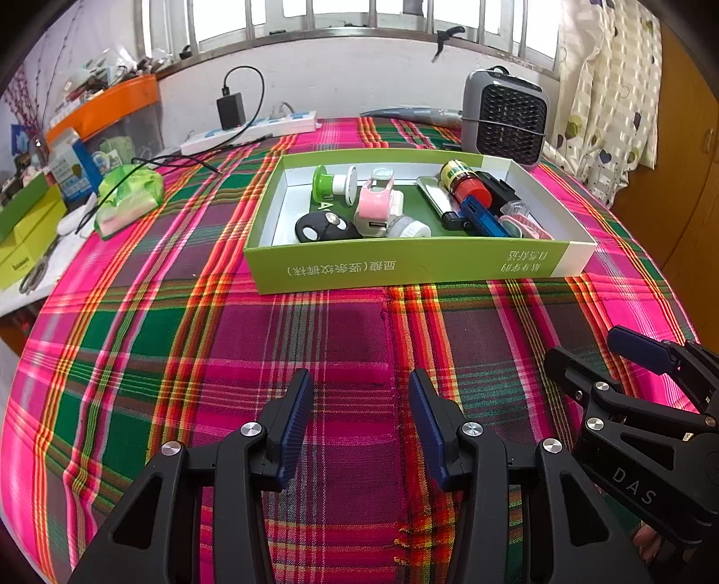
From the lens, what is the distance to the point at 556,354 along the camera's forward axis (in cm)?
11.3

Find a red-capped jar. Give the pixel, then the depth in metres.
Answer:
[468, 187], 0.195 metres

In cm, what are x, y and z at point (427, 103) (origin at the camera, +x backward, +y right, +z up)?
(-53.0, 16.9, 49.6)

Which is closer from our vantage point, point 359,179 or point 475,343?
point 475,343

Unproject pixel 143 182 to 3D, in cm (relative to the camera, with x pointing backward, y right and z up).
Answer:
(-23.0, -25.5, 14.6)

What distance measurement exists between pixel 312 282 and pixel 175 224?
0.184 metres

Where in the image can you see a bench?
[135,360]

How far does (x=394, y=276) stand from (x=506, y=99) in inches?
10.87

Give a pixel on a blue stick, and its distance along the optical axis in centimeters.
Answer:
(485,218), 17.6 centimeters

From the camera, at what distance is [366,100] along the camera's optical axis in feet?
1.705

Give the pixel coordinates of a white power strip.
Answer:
(252, 133)

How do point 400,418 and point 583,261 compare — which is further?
point 583,261

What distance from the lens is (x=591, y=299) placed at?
15.5cm

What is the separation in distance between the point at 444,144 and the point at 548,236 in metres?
0.237

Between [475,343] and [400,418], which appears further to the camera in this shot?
[475,343]

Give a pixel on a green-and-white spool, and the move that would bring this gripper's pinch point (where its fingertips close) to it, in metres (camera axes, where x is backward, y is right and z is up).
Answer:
[333, 184], offset (-0.072, -0.020, 0.130)

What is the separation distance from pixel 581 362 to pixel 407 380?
86 millimetres

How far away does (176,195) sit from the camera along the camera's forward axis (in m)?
0.265

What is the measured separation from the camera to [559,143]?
0.470 m

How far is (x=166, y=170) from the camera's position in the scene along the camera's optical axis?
346 mm

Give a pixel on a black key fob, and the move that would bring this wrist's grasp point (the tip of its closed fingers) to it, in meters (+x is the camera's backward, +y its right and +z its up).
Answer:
[326, 227], offset (-0.034, -0.019, 0.083)

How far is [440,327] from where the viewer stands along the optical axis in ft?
0.474

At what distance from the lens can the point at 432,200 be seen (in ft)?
0.699
